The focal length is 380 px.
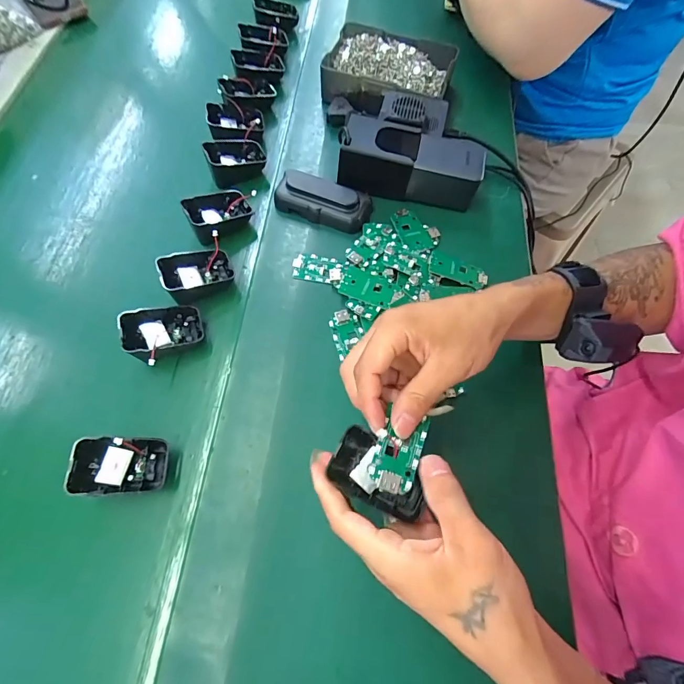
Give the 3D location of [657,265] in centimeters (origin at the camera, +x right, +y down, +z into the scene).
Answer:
(26.6, -6.5, 32.3)

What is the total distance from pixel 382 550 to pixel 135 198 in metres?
0.45

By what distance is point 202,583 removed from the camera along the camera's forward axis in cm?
28.5

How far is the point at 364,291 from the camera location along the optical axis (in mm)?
388

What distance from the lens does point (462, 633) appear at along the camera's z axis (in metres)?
0.20

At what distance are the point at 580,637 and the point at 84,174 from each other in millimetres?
741

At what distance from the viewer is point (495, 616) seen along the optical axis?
196 millimetres

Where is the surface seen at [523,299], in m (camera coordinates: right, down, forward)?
(0.132, -0.031, 0.281)

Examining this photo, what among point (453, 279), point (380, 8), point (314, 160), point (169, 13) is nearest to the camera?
point (453, 279)

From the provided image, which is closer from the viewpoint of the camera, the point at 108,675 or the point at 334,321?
the point at 334,321

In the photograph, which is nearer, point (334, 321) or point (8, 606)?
point (334, 321)

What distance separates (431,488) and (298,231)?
0.31 m

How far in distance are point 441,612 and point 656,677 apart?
12.0cm

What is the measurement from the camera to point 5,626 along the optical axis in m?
0.70

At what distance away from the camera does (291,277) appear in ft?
1.33

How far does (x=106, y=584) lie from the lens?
32.82 inches

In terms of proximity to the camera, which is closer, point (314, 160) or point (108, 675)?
point (314, 160)

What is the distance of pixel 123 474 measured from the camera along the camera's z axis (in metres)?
0.31

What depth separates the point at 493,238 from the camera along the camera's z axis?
1.447ft

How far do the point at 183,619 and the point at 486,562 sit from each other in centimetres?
22.3

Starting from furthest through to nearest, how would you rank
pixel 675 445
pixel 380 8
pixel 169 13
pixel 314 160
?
pixel 380 8 > pixel 169 13 > pixel 314 160 > pixel 675 445

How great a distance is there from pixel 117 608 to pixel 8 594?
7.93 inches

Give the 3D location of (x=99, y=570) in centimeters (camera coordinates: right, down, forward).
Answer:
(-52.9, 49.9, 83.8)
